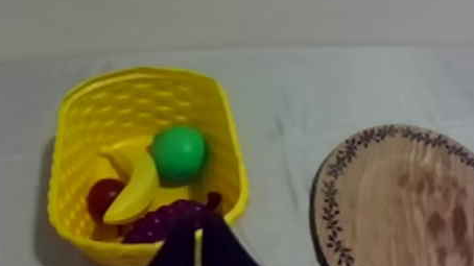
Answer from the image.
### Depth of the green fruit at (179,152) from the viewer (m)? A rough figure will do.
0.45

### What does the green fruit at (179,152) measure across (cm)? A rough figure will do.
6

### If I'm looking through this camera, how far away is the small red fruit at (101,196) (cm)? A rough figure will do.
43

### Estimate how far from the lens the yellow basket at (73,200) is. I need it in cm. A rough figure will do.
40

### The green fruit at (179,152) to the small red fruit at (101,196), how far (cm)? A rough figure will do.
10

